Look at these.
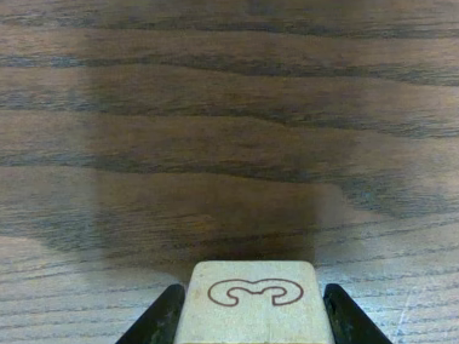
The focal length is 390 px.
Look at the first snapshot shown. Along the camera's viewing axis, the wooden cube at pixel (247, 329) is 7.5cm out.
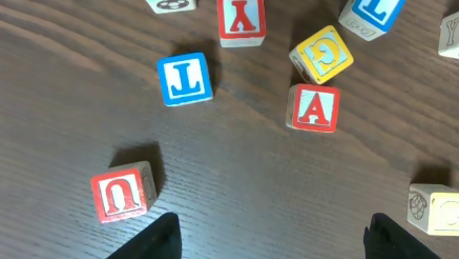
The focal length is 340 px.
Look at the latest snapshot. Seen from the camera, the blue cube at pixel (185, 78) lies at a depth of 22.0cm.
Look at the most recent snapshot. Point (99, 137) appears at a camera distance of 25.3cm.
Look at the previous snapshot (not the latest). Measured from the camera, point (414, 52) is 9.6cm away.
